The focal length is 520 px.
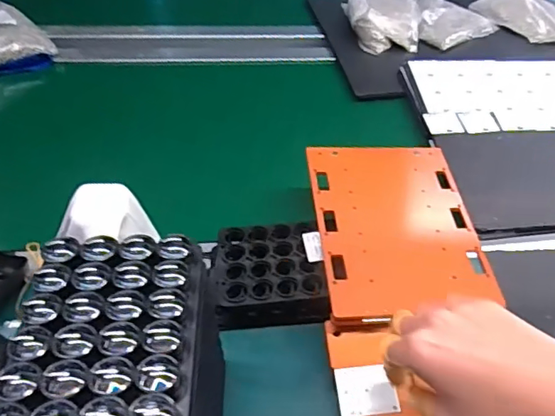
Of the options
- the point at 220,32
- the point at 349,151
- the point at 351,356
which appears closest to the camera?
the point at 351,356

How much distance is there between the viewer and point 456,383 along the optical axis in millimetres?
269

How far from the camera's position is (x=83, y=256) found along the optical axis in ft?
1.122

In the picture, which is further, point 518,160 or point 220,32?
point 220,32

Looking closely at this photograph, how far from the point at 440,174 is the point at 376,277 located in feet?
0.564

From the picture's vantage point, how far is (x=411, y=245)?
488mm

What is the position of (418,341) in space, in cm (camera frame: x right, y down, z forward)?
(8.4, 8.0, 29.3)

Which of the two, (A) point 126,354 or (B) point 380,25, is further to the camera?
(B) point 380,25

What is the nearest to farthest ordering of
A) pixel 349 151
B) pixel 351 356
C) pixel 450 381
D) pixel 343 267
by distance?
1. pixel 450 381
2. pixel 351 356
3. pixel 343 267
4. pixel 349 151

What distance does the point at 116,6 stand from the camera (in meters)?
1.463

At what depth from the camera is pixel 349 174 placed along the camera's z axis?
0.566 m

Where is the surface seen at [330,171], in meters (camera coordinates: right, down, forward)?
(0.060, -0.038, 0.567)

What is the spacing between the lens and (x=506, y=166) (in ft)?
2.069

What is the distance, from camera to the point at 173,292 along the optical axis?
1.047ft

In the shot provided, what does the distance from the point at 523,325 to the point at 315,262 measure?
245mm

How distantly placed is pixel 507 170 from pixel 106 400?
0.537 meters

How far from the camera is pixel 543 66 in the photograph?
31.37 inches

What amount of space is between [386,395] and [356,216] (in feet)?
0.618

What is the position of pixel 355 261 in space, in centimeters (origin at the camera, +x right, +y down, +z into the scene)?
(7.4, 5.1, 47.4)

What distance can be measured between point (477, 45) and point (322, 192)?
498mm

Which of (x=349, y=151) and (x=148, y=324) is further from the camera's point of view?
(x=349, y=151)

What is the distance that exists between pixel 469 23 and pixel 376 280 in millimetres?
641

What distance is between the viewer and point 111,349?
0.954 feet
